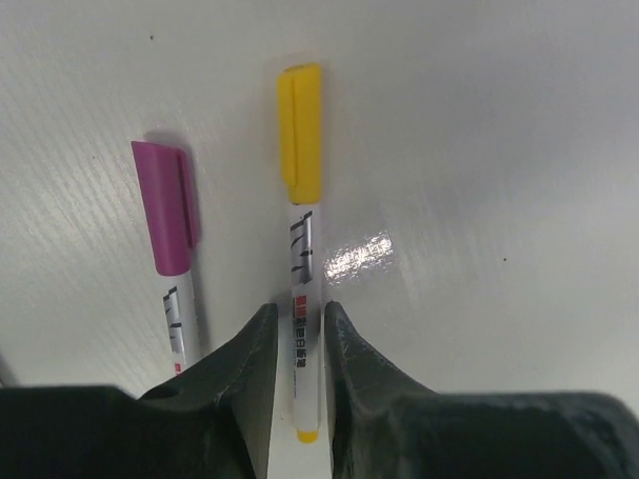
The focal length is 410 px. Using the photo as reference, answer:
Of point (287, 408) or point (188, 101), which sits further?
point (287, 408)

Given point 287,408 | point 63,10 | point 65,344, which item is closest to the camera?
point 63,10

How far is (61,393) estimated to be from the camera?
0.113ft

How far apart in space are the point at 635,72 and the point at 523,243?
7.1cm

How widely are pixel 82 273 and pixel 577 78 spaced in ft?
0.595

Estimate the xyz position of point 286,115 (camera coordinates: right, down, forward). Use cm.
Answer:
(-1.0, -3.7, 12.2)

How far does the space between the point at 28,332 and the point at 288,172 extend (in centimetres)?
10.3

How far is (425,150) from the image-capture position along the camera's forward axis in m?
0.140

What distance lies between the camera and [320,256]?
14.0 centimetres

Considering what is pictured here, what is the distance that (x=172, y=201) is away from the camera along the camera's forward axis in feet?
0.404

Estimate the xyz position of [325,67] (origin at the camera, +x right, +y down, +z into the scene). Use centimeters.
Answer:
(0.2, -5.3, 12.7)

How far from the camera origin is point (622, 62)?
0.466 feet

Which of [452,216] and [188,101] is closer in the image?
[188,101]

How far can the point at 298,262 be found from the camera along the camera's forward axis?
0.139 meters

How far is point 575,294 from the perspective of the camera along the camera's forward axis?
0.172m

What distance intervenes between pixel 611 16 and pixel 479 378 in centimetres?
14.6

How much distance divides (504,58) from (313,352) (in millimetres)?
122

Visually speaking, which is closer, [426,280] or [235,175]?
[235,175]

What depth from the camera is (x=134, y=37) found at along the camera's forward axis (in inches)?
4.54

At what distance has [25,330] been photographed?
13.7cm

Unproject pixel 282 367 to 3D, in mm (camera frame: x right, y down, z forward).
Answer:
(-14, 50, 159)

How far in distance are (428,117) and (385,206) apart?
1.31 inches

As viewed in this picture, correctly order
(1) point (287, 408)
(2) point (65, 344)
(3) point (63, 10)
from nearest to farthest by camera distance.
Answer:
(3) point (63, 10) < (2) point (65, 344) < (1) point (287, 408)
